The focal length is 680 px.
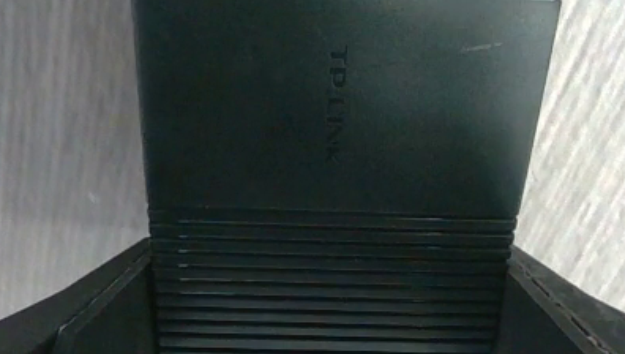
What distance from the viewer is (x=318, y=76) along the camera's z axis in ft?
0.36

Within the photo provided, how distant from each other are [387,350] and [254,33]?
0.208 ft

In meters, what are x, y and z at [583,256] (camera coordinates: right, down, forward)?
(0.071, 0.021, 0.177)

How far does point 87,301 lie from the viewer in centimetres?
10.5

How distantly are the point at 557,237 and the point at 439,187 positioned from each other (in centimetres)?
7.0

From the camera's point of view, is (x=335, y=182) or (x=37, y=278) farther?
(x=37, y=278)

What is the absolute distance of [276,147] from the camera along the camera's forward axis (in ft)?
0.38

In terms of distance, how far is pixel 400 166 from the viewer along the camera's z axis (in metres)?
0.12

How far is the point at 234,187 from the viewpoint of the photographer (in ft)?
0.39

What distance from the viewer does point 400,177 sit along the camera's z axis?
0.385 ft

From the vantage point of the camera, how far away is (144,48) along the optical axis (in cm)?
10.9

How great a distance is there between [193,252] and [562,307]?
6.3 cm

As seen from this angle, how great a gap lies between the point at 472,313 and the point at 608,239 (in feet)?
0.22

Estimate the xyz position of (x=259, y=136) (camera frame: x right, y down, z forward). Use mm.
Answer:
(-9, -7, 115)

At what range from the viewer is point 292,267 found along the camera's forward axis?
0.12 metres

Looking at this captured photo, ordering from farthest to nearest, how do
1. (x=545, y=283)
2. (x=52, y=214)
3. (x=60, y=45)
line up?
1. (x=52, y=214)
2. (x=60, y=45)
3. (x=545, y=283)

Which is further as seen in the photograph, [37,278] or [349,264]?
[37,278]

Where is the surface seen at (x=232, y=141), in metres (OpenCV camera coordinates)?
(-0.013, -0.006, 0.115)

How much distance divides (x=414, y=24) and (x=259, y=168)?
1.38 inches

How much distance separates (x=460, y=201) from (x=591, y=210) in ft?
0.22

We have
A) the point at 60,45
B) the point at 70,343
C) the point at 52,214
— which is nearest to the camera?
the point at 70,343

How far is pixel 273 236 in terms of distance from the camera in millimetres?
121

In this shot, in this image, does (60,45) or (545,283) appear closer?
(545,283)
